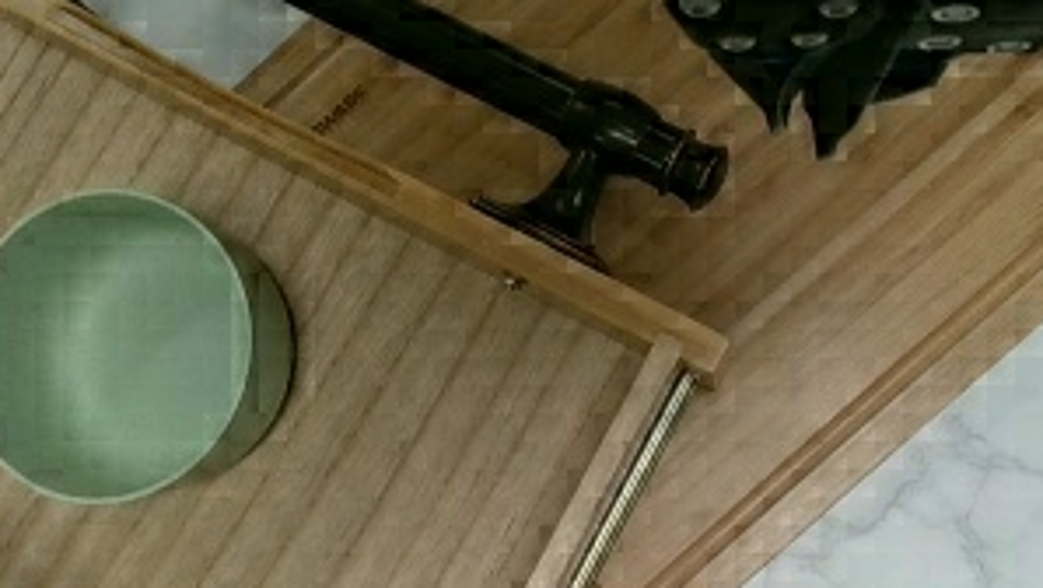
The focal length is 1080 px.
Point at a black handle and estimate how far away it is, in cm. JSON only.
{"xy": [418, 57], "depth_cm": 38.5}
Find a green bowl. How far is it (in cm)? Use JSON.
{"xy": [117, 341], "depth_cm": 43.2}
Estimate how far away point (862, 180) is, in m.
0.432
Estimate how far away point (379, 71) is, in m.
0.460
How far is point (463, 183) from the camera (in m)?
0.449
